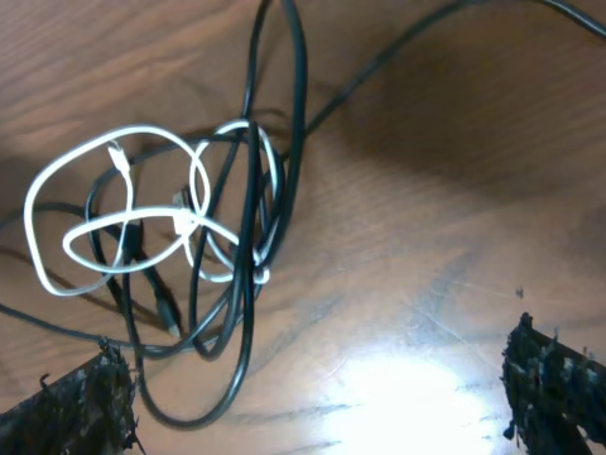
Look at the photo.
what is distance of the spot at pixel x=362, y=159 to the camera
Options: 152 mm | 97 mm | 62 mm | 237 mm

237 mm

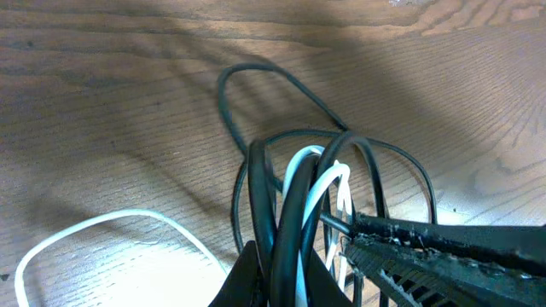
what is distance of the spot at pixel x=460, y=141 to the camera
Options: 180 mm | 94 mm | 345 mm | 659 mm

345 mm

